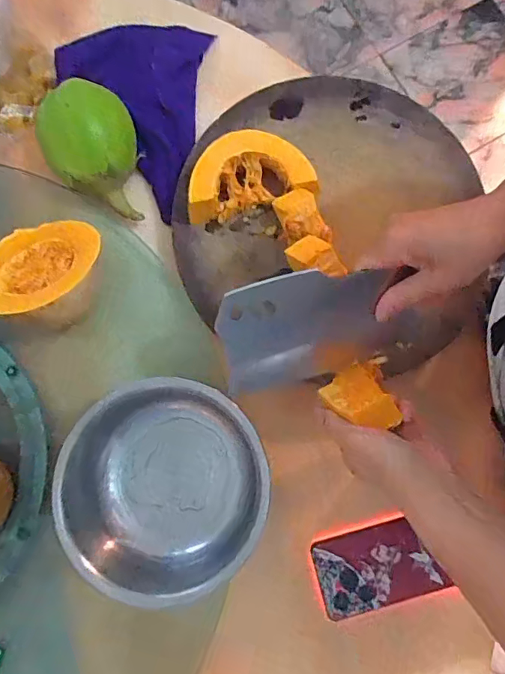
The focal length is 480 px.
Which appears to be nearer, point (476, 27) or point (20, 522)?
point (20, 522)

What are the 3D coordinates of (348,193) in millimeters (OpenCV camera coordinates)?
(110, -165, 535)

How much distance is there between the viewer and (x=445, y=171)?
0.523 m

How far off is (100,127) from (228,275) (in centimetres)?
21.2

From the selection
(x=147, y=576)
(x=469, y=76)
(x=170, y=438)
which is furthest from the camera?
(x=469, y=76)

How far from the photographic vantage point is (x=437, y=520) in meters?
0.343

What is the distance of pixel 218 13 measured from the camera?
1435mm

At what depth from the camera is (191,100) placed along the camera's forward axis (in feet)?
1.959

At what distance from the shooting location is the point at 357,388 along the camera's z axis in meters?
0.416

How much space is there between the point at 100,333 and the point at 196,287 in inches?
5.07

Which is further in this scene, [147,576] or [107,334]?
[107,334]

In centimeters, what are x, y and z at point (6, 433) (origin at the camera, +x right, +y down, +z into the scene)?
(-28.8, 11.1, 58.7)

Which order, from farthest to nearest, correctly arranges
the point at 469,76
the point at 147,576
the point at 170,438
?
the point at 469,76 → the point at 170,438 → the point at 147,576

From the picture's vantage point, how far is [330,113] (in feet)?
1.801

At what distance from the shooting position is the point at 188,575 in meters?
0.482

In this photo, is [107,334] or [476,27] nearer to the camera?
[107,334]

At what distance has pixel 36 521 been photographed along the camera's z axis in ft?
1.793

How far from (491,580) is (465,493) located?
59 mm

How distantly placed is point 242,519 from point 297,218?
0.311 m

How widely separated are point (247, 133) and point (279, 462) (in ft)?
1.198

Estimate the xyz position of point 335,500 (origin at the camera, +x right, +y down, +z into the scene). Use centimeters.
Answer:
(9.4, 18.0, 54.2)

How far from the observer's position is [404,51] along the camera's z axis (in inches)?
54.96

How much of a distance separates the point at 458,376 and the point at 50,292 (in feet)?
1.497
